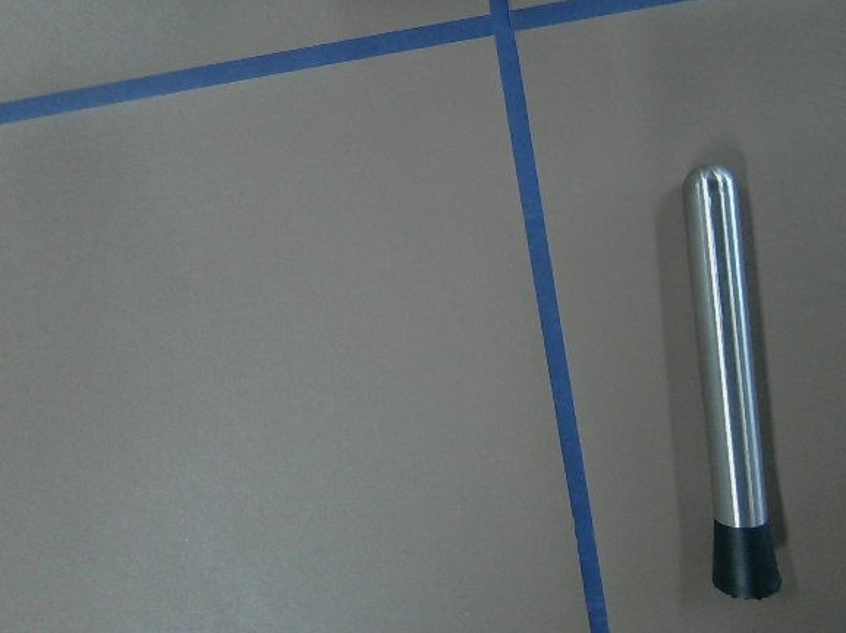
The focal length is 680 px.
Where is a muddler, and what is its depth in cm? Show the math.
Pixel: (727, 384)
Endpoints: (715, 165), (748, 598)
Span in the image = sqrt((748 - 715)^2 + (598 - 165)^2) = 434 px
Physical span: about 21.1 cm
Distance = focal length * physical span / span in the image = 680 * 21.1 / 434 = 33.1 cm
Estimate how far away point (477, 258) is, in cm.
33.8
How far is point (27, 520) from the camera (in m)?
0.36
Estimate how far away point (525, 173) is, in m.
0.33
